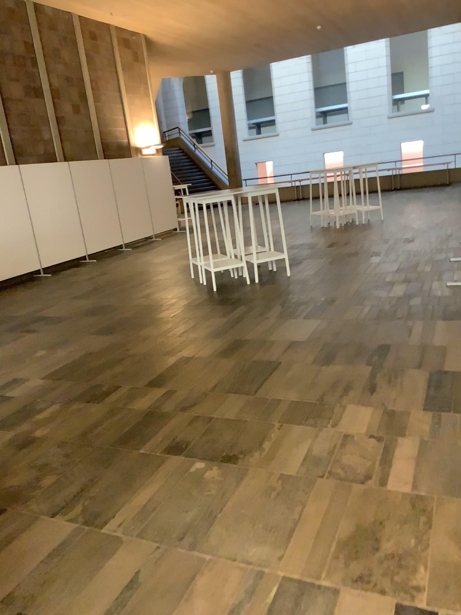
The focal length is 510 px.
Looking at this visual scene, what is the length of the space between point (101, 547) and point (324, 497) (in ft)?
3.23

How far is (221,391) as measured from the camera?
3.48 m

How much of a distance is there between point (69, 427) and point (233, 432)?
1.06m

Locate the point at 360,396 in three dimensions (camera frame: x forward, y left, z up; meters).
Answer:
(3.17, -0.81, -0.59)

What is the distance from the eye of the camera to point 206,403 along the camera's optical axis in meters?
3.33

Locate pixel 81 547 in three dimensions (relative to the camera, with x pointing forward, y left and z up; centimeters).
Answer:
(215, 62, -104)

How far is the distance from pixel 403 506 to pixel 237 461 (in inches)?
33.2

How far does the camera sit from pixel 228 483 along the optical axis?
97.4 inches

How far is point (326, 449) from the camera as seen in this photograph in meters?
2.65

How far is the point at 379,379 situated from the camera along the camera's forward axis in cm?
338

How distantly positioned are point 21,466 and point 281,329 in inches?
98.0

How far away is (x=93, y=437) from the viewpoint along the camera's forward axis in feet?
10.0

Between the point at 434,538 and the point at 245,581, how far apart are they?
75 cm

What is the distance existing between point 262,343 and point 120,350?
1.25 meters

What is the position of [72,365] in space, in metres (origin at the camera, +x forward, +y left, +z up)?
(4.29, 1.32, -0.54)

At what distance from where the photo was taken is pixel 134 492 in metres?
2.48

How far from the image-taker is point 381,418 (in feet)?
9.47

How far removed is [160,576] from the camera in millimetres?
1950
